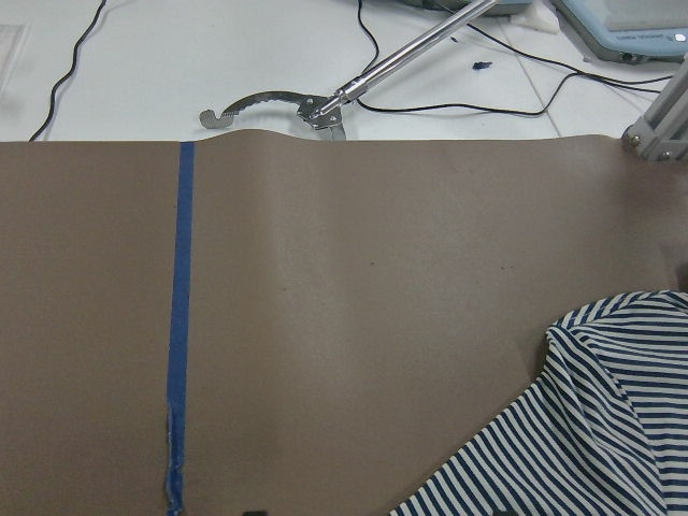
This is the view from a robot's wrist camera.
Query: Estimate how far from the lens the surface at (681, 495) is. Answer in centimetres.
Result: Approximately 26.5 centimetres.
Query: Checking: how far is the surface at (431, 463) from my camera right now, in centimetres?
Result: Around 26.3 centimetres.
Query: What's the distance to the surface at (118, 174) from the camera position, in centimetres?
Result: About 34.4 centimetres.
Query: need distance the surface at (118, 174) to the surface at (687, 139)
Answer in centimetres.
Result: roughly 43.7 centimetres
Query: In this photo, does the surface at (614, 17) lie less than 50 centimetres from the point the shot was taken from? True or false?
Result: False.
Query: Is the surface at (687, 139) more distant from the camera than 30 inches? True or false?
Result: False.
